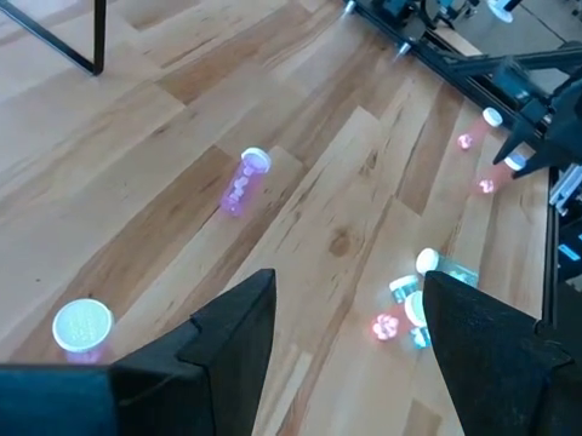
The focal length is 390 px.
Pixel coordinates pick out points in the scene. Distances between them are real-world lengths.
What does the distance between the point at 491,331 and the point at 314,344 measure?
0.256 m

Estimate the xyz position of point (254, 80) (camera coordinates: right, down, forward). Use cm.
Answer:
(-4.0, -15.4, 44.4)

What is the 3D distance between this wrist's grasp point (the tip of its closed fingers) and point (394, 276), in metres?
0.284

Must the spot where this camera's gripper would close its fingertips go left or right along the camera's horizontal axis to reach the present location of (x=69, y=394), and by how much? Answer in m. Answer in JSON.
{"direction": "left", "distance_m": 0.038}

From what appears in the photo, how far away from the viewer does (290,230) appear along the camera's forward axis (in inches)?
14.14

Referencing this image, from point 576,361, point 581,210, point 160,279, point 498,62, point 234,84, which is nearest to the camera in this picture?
point 576,361

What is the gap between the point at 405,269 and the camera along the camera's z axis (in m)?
0.387

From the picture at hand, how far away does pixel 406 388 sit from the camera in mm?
323

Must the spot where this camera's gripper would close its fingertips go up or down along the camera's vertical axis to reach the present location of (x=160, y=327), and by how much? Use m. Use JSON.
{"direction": "down", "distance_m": 0.056}

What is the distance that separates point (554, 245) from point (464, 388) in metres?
0.540

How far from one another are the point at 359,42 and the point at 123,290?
0.480 metres

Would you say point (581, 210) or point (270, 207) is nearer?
point (270, 207)

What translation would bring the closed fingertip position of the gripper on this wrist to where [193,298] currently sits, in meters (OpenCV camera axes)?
(-0.090, 0.040, 0.188)

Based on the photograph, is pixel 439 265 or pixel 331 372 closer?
pixel 331 372

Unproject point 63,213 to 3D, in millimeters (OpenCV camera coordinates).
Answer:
(-161, -3, 292)

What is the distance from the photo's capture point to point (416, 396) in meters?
0.322

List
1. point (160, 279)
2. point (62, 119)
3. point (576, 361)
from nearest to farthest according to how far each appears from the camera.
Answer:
point (576, 361) < point (160, 279) < point (62, 119)

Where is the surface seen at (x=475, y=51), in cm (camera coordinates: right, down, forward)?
(32.1, -28.9, 65.7)

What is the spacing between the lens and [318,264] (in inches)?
13.84

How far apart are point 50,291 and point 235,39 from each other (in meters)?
0.339

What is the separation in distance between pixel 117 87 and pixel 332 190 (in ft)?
0.728

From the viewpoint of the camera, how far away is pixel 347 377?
12.16 inches

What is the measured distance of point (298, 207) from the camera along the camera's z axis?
0.376m

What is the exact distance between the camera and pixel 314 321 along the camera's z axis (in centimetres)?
32.2

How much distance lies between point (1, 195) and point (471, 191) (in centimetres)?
48.3

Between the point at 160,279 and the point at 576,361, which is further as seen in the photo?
the point at 160,279

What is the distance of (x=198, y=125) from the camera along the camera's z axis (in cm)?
38.0
